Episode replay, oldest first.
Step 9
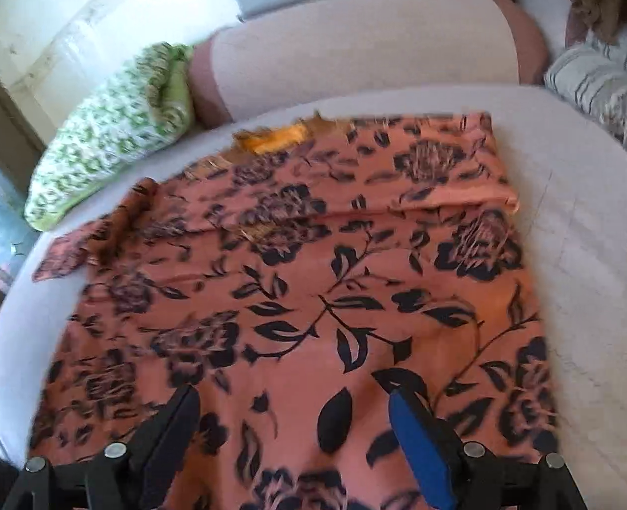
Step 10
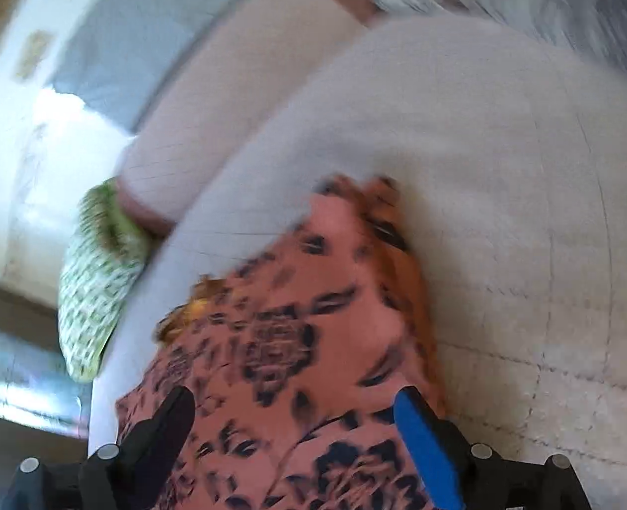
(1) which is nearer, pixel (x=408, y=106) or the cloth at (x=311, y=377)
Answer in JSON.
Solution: {"answer": "cloth at (x=311, y=377)"}
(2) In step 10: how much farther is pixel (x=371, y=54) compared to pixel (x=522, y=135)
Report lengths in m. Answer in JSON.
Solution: {"answer_m": 0.20}
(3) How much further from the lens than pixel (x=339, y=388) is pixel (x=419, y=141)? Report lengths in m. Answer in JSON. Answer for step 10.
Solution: {"answer_m": 0.09}
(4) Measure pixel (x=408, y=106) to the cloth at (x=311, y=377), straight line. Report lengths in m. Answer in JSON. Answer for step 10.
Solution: {"answer_m": 0.26}
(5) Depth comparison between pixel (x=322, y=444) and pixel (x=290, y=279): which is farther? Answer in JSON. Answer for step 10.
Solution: {"answer": "pixel (x=290, y=279)"}
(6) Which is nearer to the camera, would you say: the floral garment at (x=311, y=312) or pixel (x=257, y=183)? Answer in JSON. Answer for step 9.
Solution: {"answer": "floral garment at (x=311, y=312)"}
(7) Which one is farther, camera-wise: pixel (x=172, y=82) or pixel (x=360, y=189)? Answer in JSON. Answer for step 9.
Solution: {"answer": "pixel (x=172, y=82)"}
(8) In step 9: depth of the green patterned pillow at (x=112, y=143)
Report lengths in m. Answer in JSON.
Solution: {"answer_m": 0.50}
